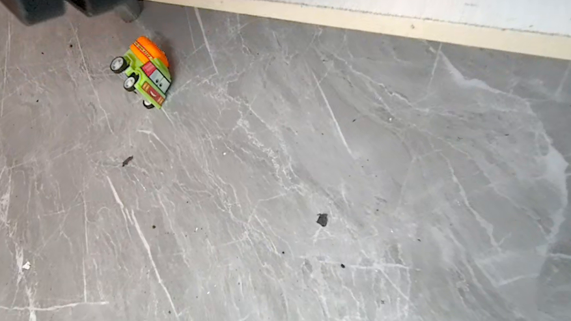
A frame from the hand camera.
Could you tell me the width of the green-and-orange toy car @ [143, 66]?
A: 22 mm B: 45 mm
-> B
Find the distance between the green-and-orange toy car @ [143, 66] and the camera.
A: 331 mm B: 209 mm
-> A
